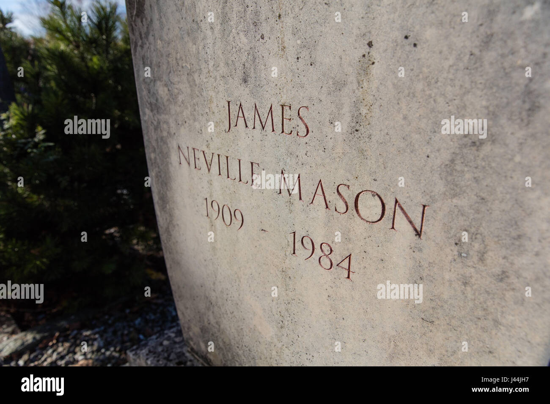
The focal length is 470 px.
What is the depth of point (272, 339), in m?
1.117
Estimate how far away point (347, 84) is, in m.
0.806
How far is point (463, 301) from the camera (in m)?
0.787
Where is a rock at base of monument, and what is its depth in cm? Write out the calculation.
Location: (163, 351)
Edges: (126, 353), (190, 350)
Apparent span = sqrt((190 - 126)**2 + (353 - 350)**2) = 64 px
Actual span ~ 20.0 cm
Distance = focal length * actual span / apparent span = 470 * 20.0 / 64 = 146.9 cm
